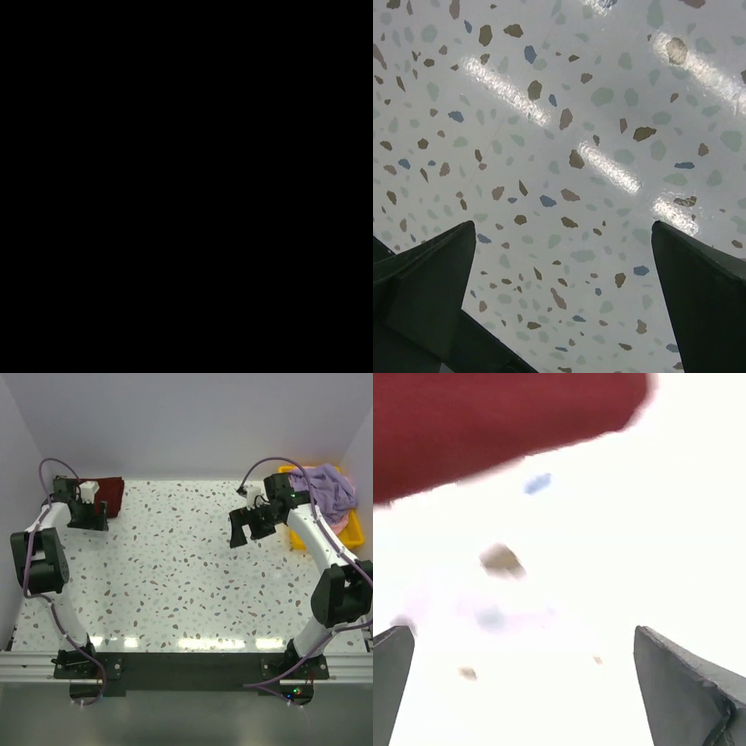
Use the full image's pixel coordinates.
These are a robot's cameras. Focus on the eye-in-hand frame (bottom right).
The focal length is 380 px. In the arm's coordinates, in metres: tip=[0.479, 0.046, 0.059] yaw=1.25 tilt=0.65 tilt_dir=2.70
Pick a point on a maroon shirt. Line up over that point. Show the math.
Maroon shirt: at (419, 411)
Where the gripper would land: (517, 604)
Error right in the image: about -0.040 m
Error up in the image: about 0.087 m
Image right, in the arm's axes = (cos(yaw), sin(yaw)) = (cos(1.25), sin(1.25)) = (0.315, 0.949)
Image up, in the arm's axes = (-sin(yaw), cos(yaw)) = (-0.949, 0.315)
Move = error right * image right + error up * image up = -0.040 * (0.315, 0.949) + 0.087 * (-0.949, 0.315) = (-0.095, -0.011) m
Target = tip + move = (0.479, 0.046) + (-0.095, -0.011) = (0.384, 0.035) m
Distance to move = sqrt((-0.095)^2 + (-0.011)^2) = 0.096 m
Lined up already (within 0.02 m)? 0.096 >= 0.02, so no
